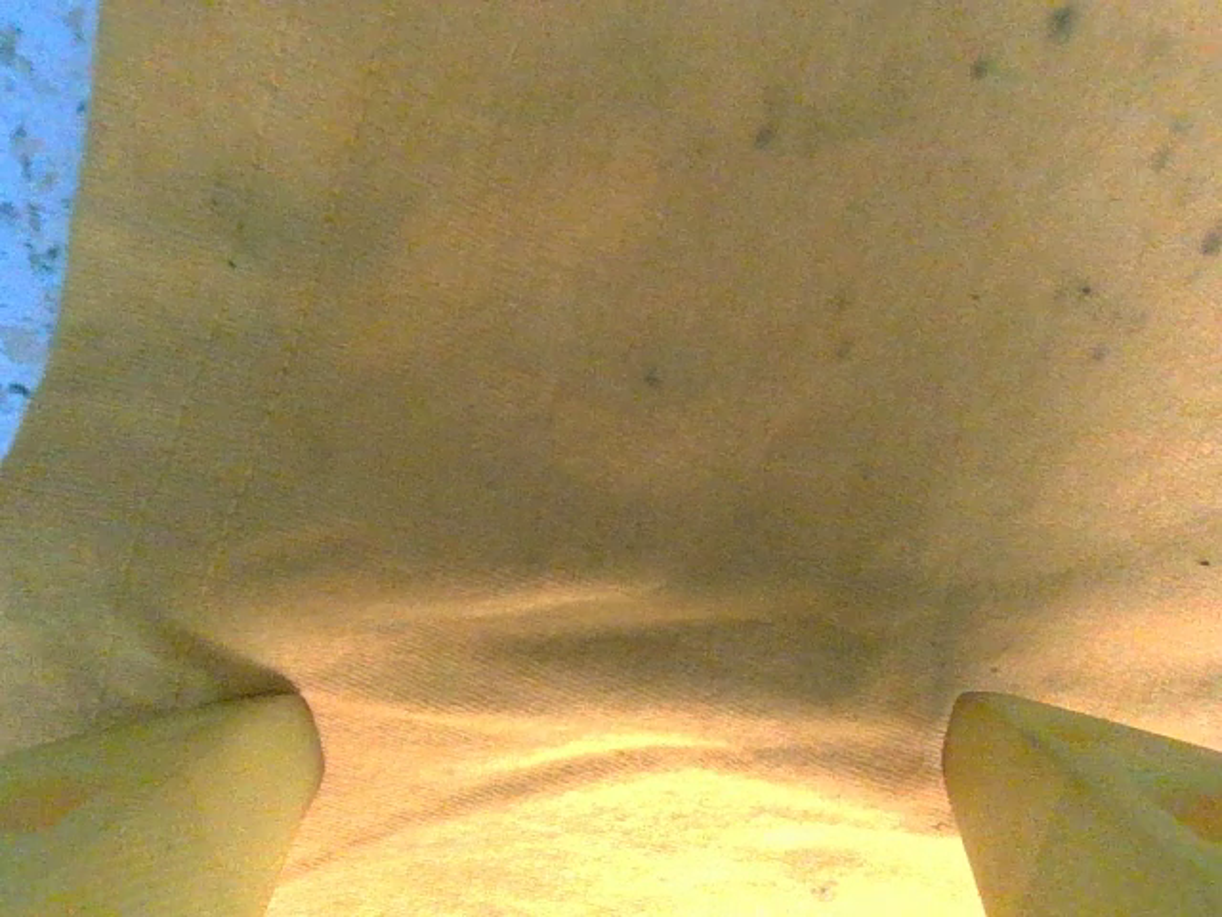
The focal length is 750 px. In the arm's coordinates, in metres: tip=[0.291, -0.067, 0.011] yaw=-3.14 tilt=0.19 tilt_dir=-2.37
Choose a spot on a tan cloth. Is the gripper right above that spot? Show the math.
Tan cloth: pixel (642, 400)
Spot straight below the gripper: (618, 716)
Error right in the image ≈ 0.002 m
Error up in the image ≈ 0.042 m
Image right, in the arm's axes = (cos(yaw), sin(yaw)) = (cos(-3.14), sin(-3.14)) = (-1.000, -0.002)
Image up, in the arm's axes = (-sin(yaw), cos(yaw)) = (0.002, -1.000)
Move = error right × image right + error up × image up = 0.002 × (-1.000, -0.002) + 0.042 × (0.002, -1.000) = (-0.002, -0.042) m
New position = tip + move = (0.291, -0.067) + (-0.002, -0.042) = (0.289, -0.109) m
Distance to move = √((-0.002)² + (-0.042)²) = 0.042 m
Lined up (within 0.02 m)? 0.042 ≥ 0.02, so no
